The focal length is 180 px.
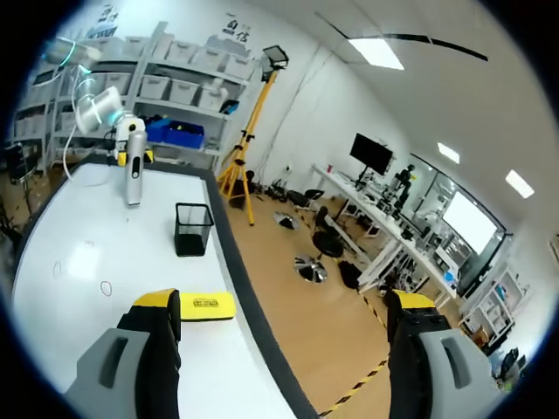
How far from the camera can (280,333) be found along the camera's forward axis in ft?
3.478

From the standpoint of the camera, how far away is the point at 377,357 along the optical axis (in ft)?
3.460

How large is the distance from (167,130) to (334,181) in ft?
6.390

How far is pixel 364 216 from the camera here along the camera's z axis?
143.43 inches

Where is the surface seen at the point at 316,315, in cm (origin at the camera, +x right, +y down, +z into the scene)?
(26.0, 82.0, 130.5)

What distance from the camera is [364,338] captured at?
1.224 metres

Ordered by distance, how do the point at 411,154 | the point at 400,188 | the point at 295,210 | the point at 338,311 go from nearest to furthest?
the point at 338,311, the point at 295,210, the point at 400,188, the point at 411,154

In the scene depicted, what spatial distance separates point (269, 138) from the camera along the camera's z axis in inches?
100.36

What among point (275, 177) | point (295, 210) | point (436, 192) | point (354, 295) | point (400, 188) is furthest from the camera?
point (436, 192)

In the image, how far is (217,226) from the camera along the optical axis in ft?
1.697

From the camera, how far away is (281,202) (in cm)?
283.4

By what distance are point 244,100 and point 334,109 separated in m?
1.771

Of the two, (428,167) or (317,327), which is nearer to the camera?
(317,327)

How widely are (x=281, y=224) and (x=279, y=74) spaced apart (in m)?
2.080

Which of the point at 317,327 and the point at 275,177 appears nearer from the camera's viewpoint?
the point at 317,327

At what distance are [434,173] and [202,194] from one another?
233.66 inches

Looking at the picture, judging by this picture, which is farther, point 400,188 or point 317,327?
point 400,188

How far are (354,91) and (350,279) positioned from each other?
3.121 meters

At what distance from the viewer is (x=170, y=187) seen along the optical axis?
0.559 metres

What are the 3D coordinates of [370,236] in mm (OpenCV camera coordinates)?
(1701, 442, 3326)

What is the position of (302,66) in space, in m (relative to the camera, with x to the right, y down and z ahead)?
(0.270, -2.155, 2.061)

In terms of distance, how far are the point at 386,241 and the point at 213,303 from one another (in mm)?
3467

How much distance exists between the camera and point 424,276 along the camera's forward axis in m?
2.256
